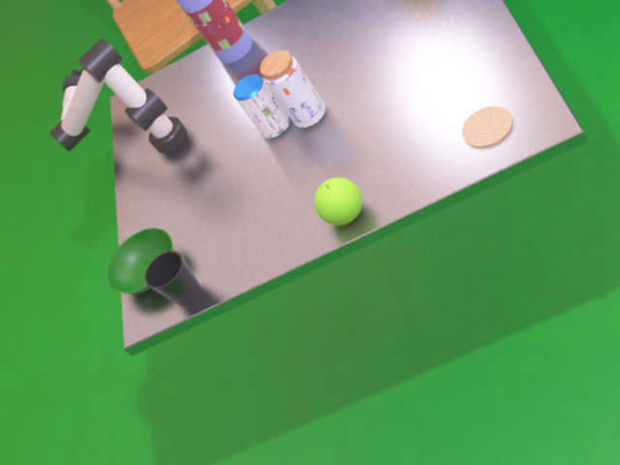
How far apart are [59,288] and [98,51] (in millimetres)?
1326

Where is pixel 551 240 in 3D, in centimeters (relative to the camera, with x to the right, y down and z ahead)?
(58.7, 2.0, 219.9)

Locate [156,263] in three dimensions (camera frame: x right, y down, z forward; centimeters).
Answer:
(-27.7, 5.5, 163.3)

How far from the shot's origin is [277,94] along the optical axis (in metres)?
1.713

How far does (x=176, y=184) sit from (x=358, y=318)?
2.264 ft

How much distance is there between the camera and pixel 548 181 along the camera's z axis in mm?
2305

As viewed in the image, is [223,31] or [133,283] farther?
[223,31]

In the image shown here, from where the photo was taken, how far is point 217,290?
1.635 meters

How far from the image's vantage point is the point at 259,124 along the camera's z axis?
1.777 metres

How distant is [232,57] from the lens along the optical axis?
6.596 feet

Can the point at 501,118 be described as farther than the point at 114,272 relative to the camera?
No

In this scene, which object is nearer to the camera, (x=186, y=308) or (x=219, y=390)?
(x=186, y=308)

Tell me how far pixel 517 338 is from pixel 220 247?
78.7 cm

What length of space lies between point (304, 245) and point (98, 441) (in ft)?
3.882

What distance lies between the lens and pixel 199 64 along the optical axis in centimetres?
207.7

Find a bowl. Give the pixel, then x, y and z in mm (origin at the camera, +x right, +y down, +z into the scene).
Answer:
[137, 260], at (-338, 54, 1769)

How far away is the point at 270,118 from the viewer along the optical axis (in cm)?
176.6

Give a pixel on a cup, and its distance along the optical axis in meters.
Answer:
(180, 285), 1.595 meters

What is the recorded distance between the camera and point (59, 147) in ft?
11.194
